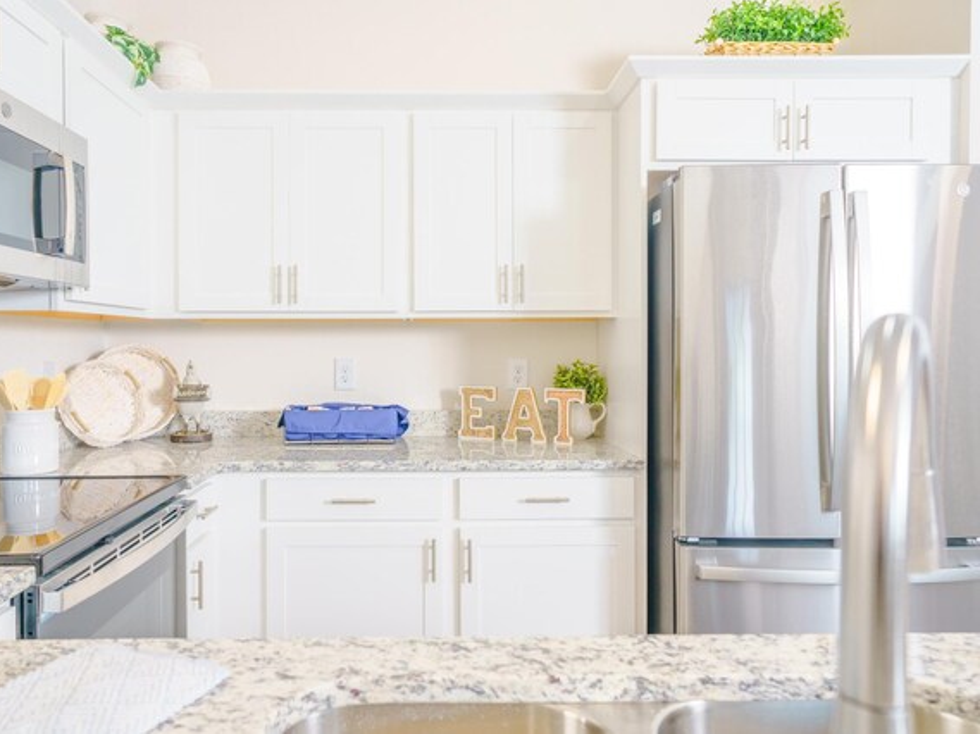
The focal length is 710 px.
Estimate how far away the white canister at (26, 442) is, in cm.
197.3
